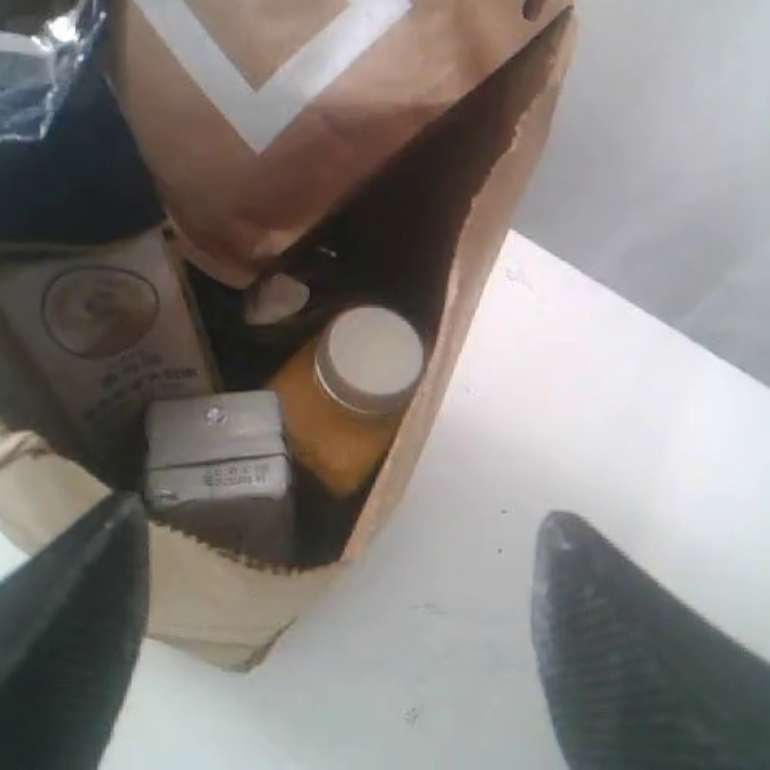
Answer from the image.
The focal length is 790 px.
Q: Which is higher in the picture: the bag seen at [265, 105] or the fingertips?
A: The bag seen at [265, 105] is higher in the picture.
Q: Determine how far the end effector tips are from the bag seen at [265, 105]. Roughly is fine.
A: 17 centimeters away.
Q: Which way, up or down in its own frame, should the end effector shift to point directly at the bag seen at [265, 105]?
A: It's up in the gripper's frame.
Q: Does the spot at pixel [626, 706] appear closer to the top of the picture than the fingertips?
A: No.
